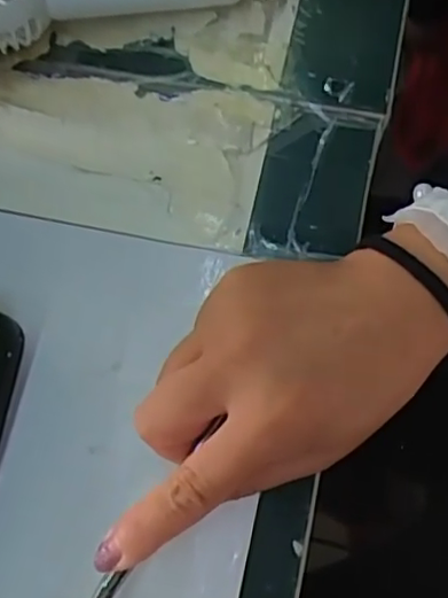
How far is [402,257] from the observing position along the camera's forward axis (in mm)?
261

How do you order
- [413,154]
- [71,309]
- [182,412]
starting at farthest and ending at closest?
[413,154]
[71,309]
[182,412]

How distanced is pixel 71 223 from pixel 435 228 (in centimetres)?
16.3

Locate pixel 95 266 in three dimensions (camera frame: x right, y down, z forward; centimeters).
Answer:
(-5.7, -1.5, 31.2)

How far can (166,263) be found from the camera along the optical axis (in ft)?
1.011

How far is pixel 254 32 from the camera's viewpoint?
0.334 m

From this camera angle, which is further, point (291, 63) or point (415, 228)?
point (291, 63)

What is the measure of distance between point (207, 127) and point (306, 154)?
0.158ft

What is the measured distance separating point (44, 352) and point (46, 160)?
9.0 cm

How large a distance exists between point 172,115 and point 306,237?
0.089m

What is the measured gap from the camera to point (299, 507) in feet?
0.902

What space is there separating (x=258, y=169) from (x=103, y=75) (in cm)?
9.1

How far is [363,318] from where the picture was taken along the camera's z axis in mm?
247

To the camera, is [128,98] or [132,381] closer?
[132,381]

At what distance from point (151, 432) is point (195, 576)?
0.067 metres

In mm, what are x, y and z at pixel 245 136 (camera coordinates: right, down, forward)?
(11, -77, 322)

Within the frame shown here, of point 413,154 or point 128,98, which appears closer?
point 128,98

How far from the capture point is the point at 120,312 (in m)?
0.305

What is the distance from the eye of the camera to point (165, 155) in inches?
12.63

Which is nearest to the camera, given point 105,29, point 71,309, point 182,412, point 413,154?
point 182,412

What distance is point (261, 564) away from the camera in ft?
0.900

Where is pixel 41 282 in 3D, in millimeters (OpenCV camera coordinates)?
(-81, -7, 314)

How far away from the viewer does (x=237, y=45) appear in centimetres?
33.4
